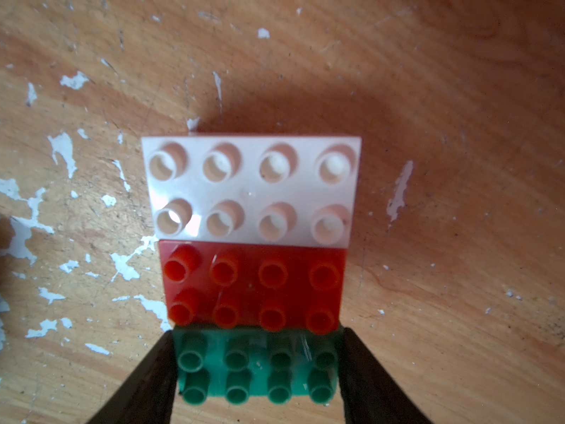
- If you read the image row by row starting at the bottom edge, which of the white studded plastic brick @ (236,189) or the dark green lego brick @ (241,363) comes up first?
= the dark green lego brick
- Sweeping a ruler's edge top-to-bottom across the picture, which object does it meet first, the red studded plastic brick @ (283,296) or the dark green lego brick @ (241,363)?
= the red studded plastic brick
